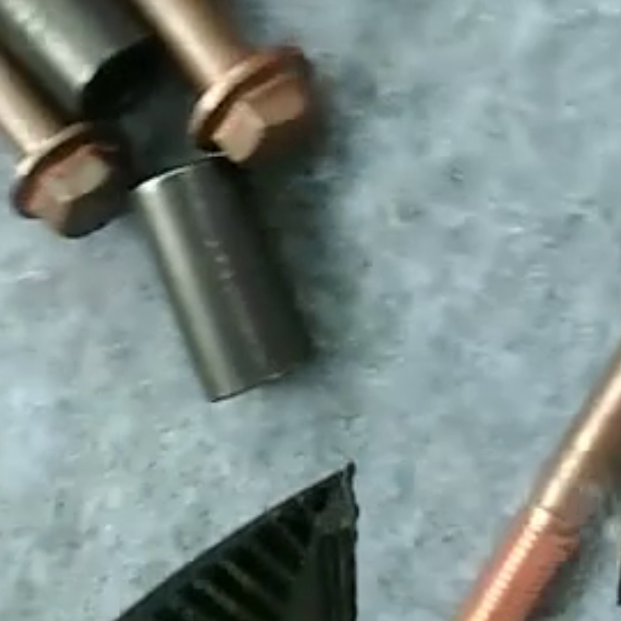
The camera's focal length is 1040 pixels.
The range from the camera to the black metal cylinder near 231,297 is 15 cm.
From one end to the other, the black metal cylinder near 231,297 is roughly 3 cm.
